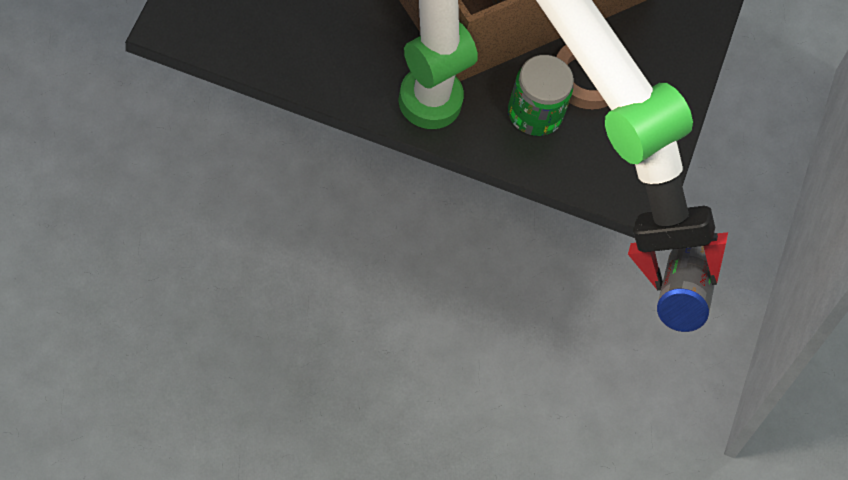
Please report the distance between the lens and the can at pixel (686, 290).
2.28 m

Who's closer to the camera, the jar at pixel (541, 95) or the surface at (808, 69)?
The jar at pixel (541, 95)

If you stretched a string from the can at pixel (686, 290) straight to the jar at pixel (541, 95), how long would it be?
0.50 m

